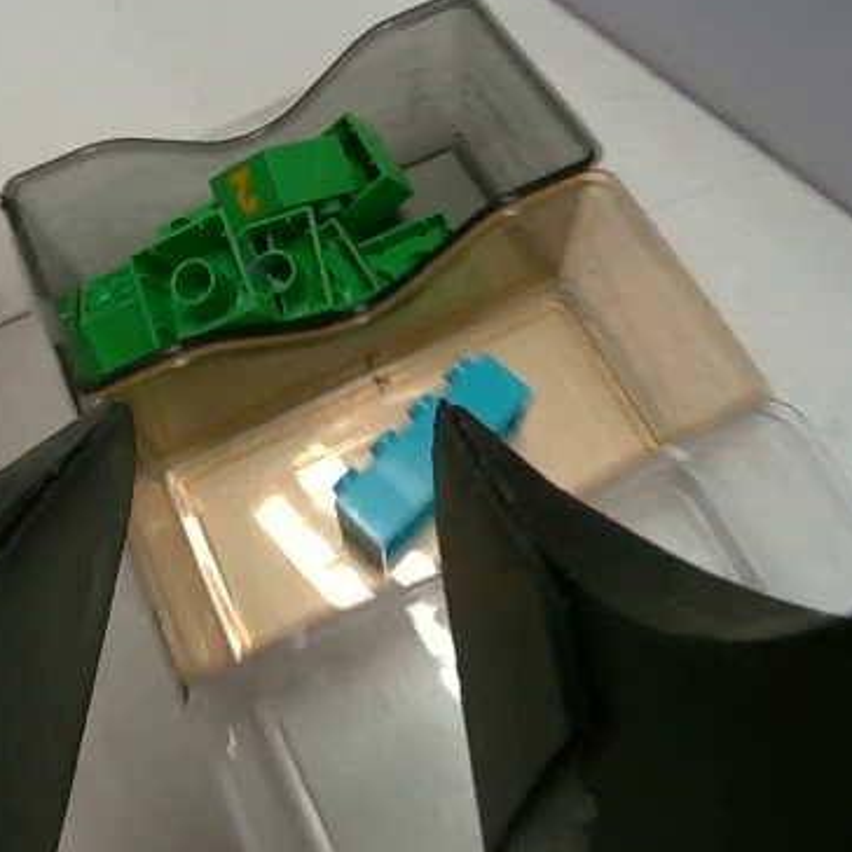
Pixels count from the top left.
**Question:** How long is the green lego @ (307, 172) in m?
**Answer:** Around 0.043 meters.

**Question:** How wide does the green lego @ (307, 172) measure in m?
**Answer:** Around 0.019 meters.

